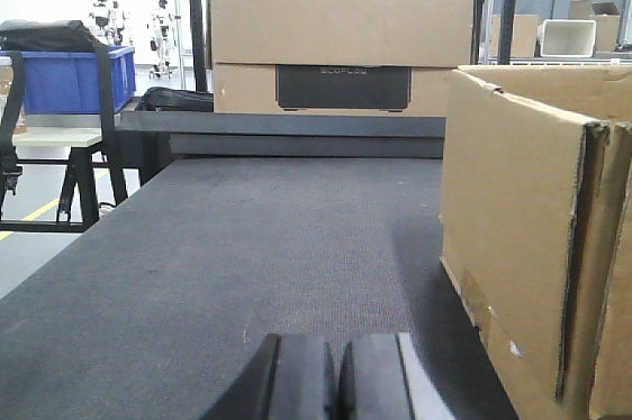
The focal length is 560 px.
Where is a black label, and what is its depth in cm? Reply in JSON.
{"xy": [343, 88], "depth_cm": 101.9}
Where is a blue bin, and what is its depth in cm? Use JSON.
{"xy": [59, 78], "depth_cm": 149.9}
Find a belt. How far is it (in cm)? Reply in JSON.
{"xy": [237, 257], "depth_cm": 59.3}
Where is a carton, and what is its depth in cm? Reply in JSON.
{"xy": [565, 257], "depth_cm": 26.4}
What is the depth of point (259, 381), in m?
0.086
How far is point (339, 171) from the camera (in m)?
0.930
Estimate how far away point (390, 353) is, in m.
0.092
